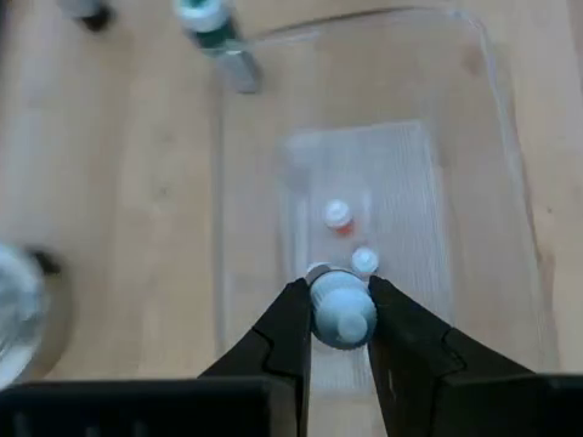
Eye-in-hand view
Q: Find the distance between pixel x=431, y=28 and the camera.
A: 32.0 cm
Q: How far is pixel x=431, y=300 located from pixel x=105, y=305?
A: 25.8 cm
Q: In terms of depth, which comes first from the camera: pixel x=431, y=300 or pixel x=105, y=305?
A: pixel x=431, y=300
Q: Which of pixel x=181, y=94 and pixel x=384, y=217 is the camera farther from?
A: pixel x=181, y=94
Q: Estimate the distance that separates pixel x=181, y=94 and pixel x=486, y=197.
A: 26.8 cm
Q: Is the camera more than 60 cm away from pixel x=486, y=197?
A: no
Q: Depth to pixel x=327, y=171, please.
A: 31.2 cm
